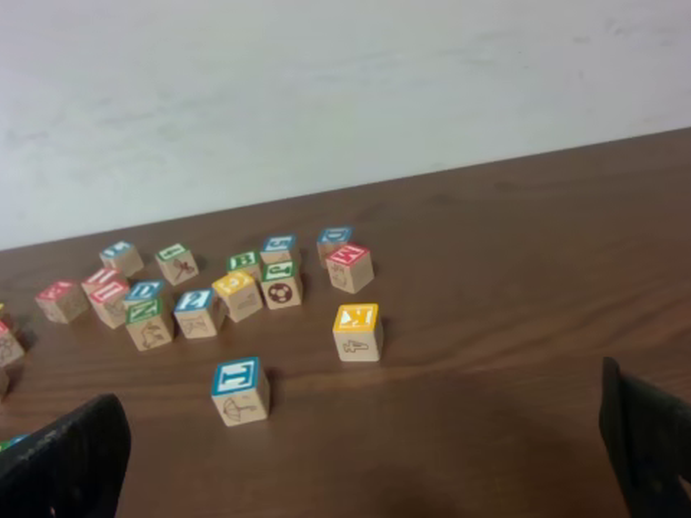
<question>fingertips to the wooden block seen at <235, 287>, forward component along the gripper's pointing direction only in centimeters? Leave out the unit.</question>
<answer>28.6</answer>
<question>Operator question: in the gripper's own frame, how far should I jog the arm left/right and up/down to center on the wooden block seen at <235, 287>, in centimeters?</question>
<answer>left by 10.2; down by 12.1</answer>
